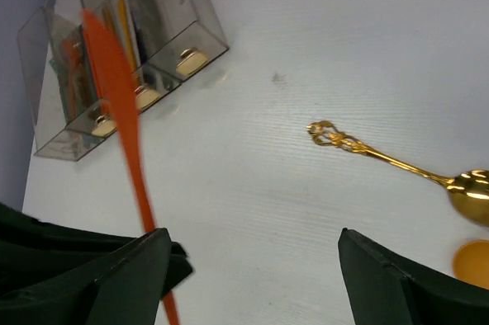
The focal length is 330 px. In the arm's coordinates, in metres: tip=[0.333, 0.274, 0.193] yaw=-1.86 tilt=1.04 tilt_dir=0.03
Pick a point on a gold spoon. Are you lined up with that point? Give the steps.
Gold spoon: pixel (483, 195)
Going straight down, the gripper lands at: (346, 230)
Offset right in the image ≈ 0.110 m
Offset up in the image ≈ 0.027 m
Image right, in the arm's axes = (cos(yaw), sin(yaw)) = (cos(-1.86), sin(-1.86)) = (-0.285, -0.958)
Image up, in the arm's axes = (-sin(yaw), cos(yaw)) = (0.958, -0.285)
Move = offset right * image right + offset up * image up = 0.110 * (-0.285, -0.958) + 0.027 * (0.958, -0.285) = (-0.005, -0.113) m
Goal = tip + move = (0.333, 0.274) + (-0.005, -0.113) = (0.328, 0.161) m
Length of the move = sqrt((-0.005)^2 + (-0.113)^2) = 0.113 m
Lined up (within 0.02 m)? 0.113 >= 0.02, so no
